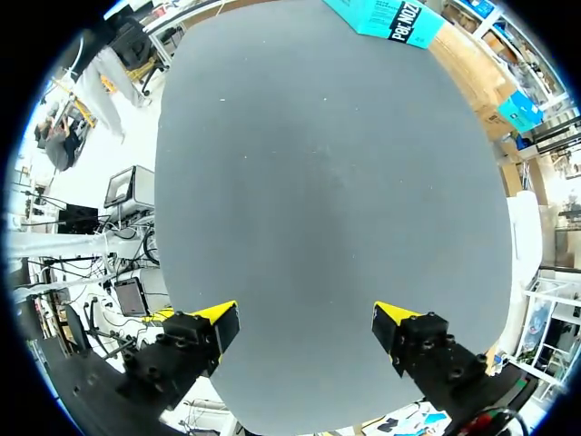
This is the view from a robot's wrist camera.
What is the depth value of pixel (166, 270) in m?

0.224 m.

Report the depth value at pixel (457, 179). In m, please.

0.238 m.

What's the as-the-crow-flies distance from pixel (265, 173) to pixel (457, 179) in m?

0.315 m.

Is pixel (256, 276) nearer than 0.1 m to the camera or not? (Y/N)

N.

